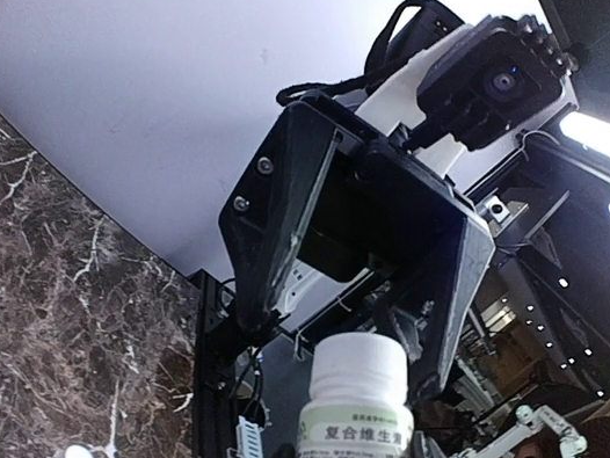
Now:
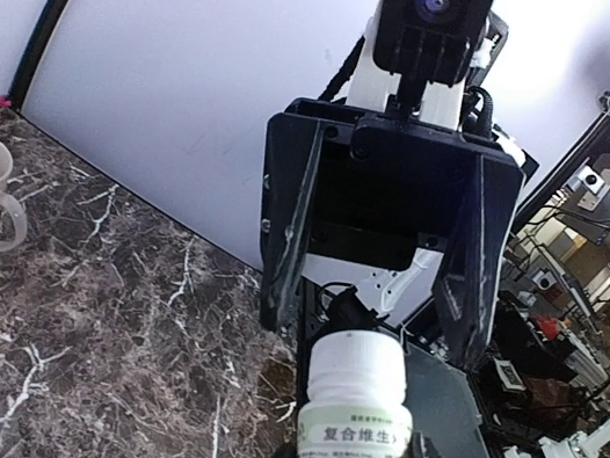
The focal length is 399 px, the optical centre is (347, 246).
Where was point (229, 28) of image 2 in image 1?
[175, 11]
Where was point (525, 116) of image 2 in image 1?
hidden
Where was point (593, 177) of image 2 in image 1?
[499, 207]
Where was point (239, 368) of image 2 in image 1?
[138, 353]
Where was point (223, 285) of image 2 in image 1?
[128, 269]
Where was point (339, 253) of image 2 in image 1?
moved
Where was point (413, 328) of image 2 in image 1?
[308, 334]
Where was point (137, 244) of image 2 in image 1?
[48, 214]
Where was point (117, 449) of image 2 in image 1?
[15, 424]
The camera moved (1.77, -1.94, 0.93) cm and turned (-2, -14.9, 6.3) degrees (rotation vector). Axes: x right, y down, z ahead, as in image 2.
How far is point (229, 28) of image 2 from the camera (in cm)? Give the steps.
Match in image 1: (175, 11)
Lens distortion: too large to triangulate
Depth by eye: about 59.6 cm
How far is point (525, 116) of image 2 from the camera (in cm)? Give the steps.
Match in image 1: hidden, so can't triangulate
Depth by eye: about 70.2 cm
